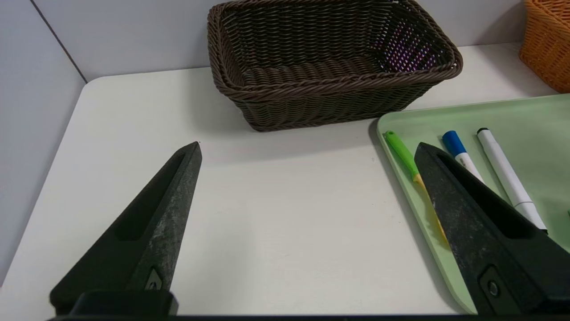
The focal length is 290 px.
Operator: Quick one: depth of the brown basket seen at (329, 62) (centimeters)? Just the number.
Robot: 47.9
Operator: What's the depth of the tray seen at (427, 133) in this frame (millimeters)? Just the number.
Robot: 393
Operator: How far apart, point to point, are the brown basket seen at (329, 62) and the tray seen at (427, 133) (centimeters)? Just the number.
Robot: 19.5
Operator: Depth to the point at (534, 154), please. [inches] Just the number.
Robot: 14.6
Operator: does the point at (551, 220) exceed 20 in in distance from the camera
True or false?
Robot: false
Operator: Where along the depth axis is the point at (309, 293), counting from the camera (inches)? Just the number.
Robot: 11.0
